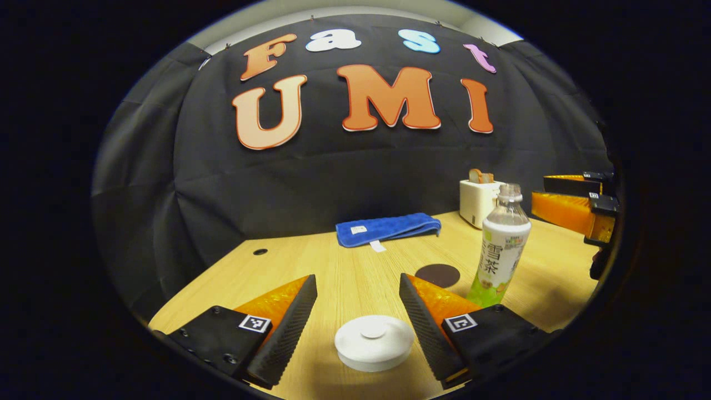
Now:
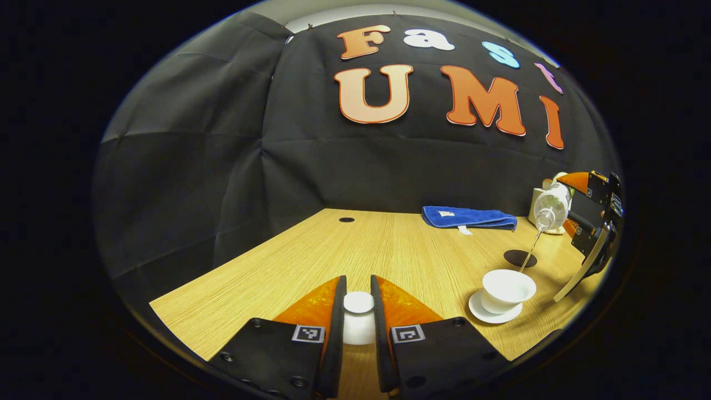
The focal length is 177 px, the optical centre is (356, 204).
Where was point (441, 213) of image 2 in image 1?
[353, 230]
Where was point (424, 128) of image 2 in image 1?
[322, 142]
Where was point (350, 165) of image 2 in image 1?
[254, 194]
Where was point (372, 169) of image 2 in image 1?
[274, 195]
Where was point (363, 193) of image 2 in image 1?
[273, 220]
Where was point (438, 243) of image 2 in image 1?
[341, 268]
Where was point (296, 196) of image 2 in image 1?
[216, 233]
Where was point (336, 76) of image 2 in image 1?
[234, 101]
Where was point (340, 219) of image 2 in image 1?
[254, 252]
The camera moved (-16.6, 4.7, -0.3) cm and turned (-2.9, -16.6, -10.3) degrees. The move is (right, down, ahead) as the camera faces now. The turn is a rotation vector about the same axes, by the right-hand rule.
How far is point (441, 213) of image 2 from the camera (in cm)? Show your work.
Match in image 1: (353, 230)
Lens distortion: too large to triangulate
Depth ~ 61.8 cm
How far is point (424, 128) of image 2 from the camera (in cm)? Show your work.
Match in image 1: (322, 142)
Lens distortion: too large to triangulate
Depth ~ 57.4 cm
